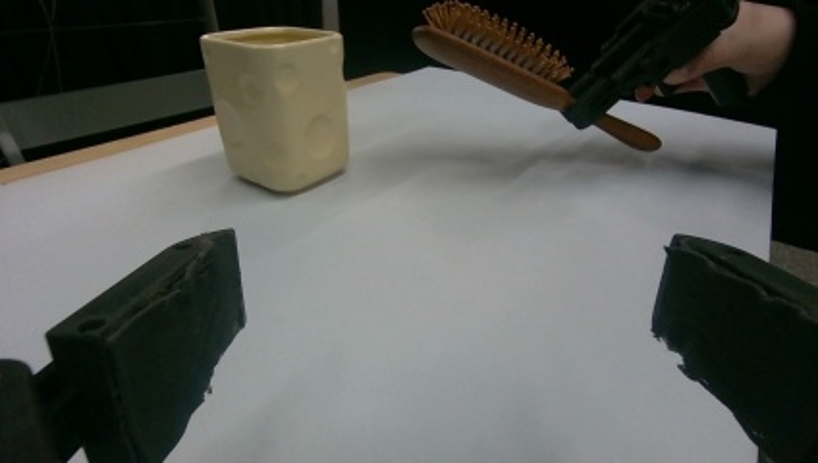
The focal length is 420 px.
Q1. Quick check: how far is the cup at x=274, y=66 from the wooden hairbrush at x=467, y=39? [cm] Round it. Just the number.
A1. 15

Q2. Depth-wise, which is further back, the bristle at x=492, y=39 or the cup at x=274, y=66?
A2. bristle

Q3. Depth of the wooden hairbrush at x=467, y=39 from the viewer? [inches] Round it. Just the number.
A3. 13

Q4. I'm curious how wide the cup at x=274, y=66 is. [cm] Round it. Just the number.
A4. 10

